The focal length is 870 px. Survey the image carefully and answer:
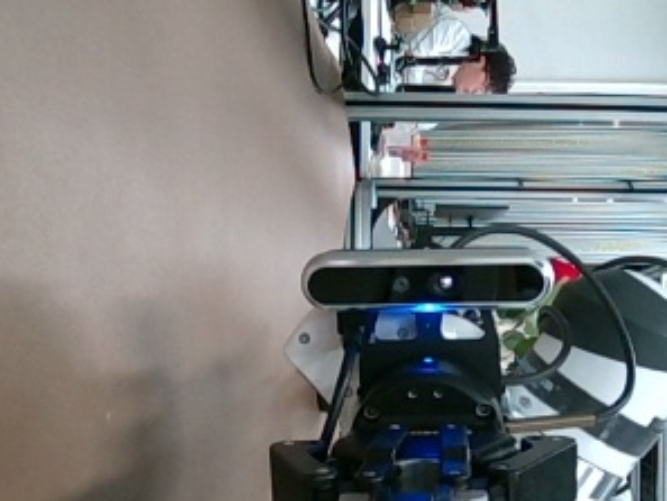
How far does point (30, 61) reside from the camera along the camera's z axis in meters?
0.38

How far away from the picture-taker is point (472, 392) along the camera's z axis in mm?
342

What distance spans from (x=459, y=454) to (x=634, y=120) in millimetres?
1224

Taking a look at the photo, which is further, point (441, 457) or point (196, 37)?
point (196, 37)

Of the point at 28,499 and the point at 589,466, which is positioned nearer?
the point at 28,499

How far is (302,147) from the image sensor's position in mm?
1067

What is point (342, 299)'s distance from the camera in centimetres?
36.9

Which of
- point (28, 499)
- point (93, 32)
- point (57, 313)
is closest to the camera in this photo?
point (28, 499)

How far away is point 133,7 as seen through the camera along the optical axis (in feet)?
1.65

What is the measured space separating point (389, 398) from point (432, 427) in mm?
21

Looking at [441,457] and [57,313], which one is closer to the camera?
[441,457]

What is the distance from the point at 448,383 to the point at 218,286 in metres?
0.35

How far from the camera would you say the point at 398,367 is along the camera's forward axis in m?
0.36

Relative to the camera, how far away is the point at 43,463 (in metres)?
0.38

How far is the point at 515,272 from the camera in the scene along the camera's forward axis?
364 millimetres

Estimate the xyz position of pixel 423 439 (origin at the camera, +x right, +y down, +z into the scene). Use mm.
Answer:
(32, 67, 303)

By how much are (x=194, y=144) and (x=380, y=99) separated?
0.87m

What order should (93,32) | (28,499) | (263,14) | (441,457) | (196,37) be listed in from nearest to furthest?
(441,457) → (28,499) → (93,32) → (196,37) → (263,14)

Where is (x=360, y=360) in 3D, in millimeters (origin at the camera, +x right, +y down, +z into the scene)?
(13, 50, 392)

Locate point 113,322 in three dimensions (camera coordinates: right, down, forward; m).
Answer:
(-0.112, 0.038, 0.463)

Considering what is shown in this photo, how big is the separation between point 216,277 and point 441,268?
0.33 metres

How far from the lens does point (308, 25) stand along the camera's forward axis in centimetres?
108.5

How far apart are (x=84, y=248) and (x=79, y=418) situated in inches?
3.16
